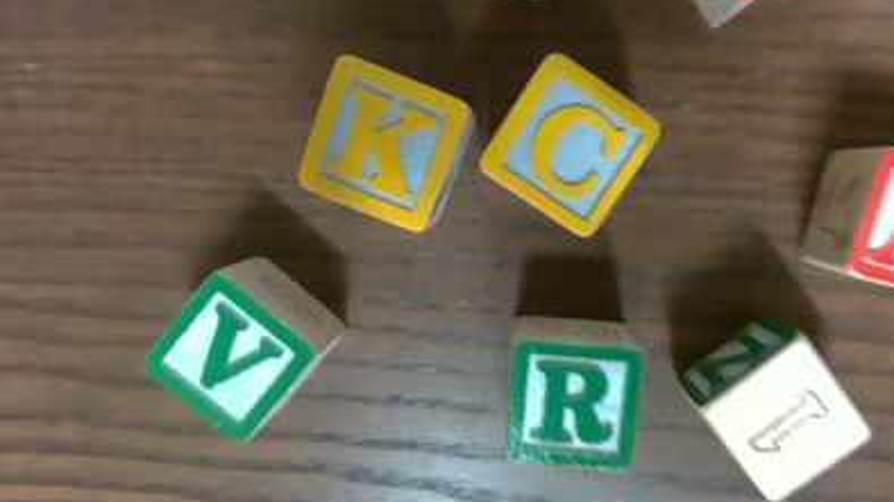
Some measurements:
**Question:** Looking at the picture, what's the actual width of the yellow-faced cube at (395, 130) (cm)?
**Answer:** Looks like 3 cm.

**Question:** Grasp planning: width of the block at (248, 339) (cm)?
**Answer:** Around 3 cm, I'd say.

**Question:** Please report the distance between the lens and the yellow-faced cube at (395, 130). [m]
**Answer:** About 0.16 m.

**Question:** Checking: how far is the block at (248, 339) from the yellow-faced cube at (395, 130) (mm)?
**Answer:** Roughly 58 mm.

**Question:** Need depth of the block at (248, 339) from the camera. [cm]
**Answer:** About 17 cm from the camera.

